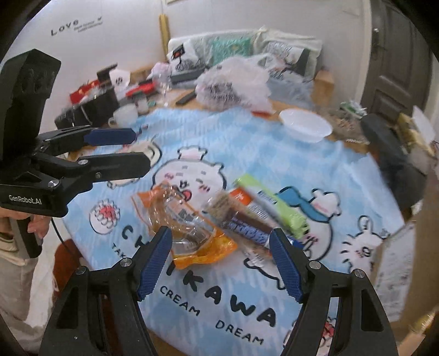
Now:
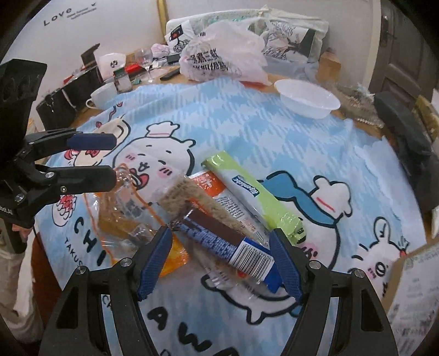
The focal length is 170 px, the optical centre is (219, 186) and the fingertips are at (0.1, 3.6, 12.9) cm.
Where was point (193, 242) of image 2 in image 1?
[238, 235]
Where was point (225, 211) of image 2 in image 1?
[256, 215]
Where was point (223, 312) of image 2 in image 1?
[261, 283]
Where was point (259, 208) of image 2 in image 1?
[277, 212]
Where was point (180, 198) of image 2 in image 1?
[225, 206]
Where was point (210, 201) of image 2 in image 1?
[245, 208]
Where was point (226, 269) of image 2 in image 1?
[261, 252]
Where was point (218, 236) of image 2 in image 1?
[257, 229]
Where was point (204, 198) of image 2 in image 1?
[241, 207]
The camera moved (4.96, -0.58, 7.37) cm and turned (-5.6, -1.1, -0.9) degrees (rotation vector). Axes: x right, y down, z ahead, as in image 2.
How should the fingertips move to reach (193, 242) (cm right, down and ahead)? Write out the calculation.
In image 1: (238, 235)
Lens distortion: small
With the camera's turn undone = (238, 235) rotated by (5.6, 1.1, 0.9) degrees = (240, 218)
Parallax in x = 240 - 193 = 47 px
Pixels from centre = 240 - 219 = 21 px
Depth = (focal length * move right - pixels from centre * move ahead) / parallax = (170 * 4.96 - 21 * 7.37) / 47 = (843.2 - 154.77) / 47 = 688.43 / 47 = 14.6 cm
Right of the camera: about -2.3 cm
Down from the camera: about 5.0 cm
From the fingertips = (right, down, depth) - fingertips = (-2.3, 5.0, 14.6) - (0.1, 3.6, 12.9) = (-2.4, 1.4, 1.7) cm
If I closed now, would that point be between the fingertips? maybe
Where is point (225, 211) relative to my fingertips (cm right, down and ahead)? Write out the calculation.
In image 1: (256, 215)
Lens distortion: small
With the camera's turn undone = (256, 215) rotated by (5.6, 1.1, 0.9) degrees = (259, 199)
Parallax in x = 259 - 225 = 34 px
Pixels from centre = 259 - 219 = 40 px
Depth = (focal length * move right - pixels from centre * move ahead) / parallax = (170 * 4.96 - 40 * 7.37) / 34 = (843.2 - 294.8) / 34 = 548.4 / 34 = 16.1 cm
Right of the camera = (x - centre x) * depth / focal length = (225 - 219) * 16.1 / 170 = 0.6 cm
Down from the camera = (y - centre y) * depth / focal length = (211 - 186) * 16.1 / 170 = 2.4 cm
From the fingertips = (right, down, depth) - fingertips = (0.6, 2.4, 16.1) - (0.1, 3.6, 12.9) = (0.5, -1.2, 3.2) cm
If I closed now, would that point be between the fingertips? no
